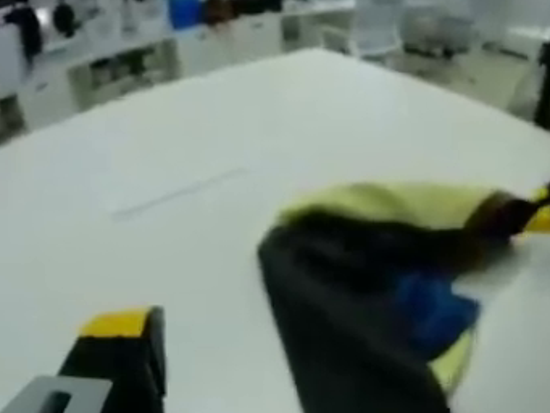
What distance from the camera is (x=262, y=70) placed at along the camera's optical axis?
95.9 cm

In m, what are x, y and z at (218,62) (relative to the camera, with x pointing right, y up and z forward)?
(-0.426, 0.966, 2.200)

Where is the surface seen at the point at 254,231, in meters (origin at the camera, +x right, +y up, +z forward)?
(-0.025, -0.029, 0.405)

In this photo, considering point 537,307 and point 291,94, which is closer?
point 537,307

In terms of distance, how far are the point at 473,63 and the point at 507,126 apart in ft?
12.373

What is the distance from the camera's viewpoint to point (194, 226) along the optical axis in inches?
16.81

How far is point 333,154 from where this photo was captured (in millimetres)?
525

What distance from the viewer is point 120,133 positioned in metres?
0.708

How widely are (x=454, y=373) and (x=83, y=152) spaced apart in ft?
2.450

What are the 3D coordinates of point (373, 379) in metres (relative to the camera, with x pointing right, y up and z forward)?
(0.067, -0.135, 0.231)

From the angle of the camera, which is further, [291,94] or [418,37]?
[418,37]

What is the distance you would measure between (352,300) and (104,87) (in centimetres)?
450.8

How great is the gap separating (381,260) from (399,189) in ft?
0.239

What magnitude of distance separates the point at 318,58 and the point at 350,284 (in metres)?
0.898

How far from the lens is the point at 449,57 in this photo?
2.888 metres

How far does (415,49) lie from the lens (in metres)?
3.629

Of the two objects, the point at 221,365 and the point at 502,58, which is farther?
the point at 502,58

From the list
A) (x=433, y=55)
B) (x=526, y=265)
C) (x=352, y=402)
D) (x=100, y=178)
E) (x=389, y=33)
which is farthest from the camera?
(x=433, y=55)

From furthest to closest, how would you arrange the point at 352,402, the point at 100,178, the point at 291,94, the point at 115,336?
the point at 291,94 > the point at 100,178 > the point at 352,402 > the point at 115,336

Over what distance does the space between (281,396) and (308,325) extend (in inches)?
2.59

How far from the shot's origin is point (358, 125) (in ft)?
1.941

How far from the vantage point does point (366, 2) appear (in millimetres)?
1901

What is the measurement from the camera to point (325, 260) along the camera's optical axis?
1.000 feet
